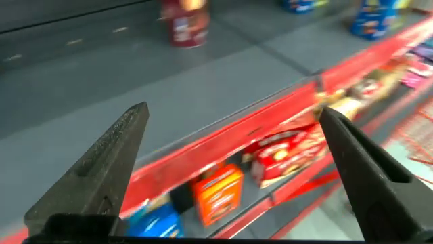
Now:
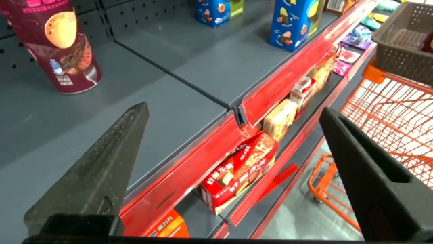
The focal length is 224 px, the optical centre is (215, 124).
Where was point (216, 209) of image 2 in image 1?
[263, 182]
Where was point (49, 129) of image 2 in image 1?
[169, 70]
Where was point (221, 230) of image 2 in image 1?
[264, 202]
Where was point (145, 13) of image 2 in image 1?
out of view
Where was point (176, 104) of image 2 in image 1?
[266, 67]
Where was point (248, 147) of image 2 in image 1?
[304, 133]
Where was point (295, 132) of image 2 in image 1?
hidden
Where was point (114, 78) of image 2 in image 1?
[215, 42]
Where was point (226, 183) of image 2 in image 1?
[278, 159]
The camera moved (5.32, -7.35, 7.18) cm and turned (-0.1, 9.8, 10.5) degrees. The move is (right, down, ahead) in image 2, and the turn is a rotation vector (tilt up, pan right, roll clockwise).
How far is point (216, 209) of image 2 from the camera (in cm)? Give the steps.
Match in image 1: (263, 182)
Lens distortion: small
Corrected for the turn = (263, 182) rotated by (0.1, -9.8, -10.5) degrees = (234, 174)
Disparity in y = 174 − 209 = -35 px
Pixels from centre = 174 − 124 = 50 px
Depth = (focal length × move down − pixels from centre × move ahead) ÷ disparity = (224 × (-7.35) − 50 × 7.18) ÷ (-35) = (-1646.4 − 359) ÷ (-35) = -2005.4 ÷ (-35) = 57.3 cm
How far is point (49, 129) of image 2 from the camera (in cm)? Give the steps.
Match in image 1: (169, 70)
Lens distortion: small
Corrected for the turn = (169, 70) rotated by (0.1, -9.8, -10.5) degrees = (117, 80)
Disparity in x = 117 − 49 = 68 px
Pixels from centre = 117 − 215 = -98 px
Depth = (focal length × move right − pixels from centre × move ahead) ÷ disparity = (224 × 5.32 − (-98) × 7.18) ÷ 68 = (1191.68 − (-703.64)) ÷ 68 = 1895.32 ÷ 68 = 27.9 cm
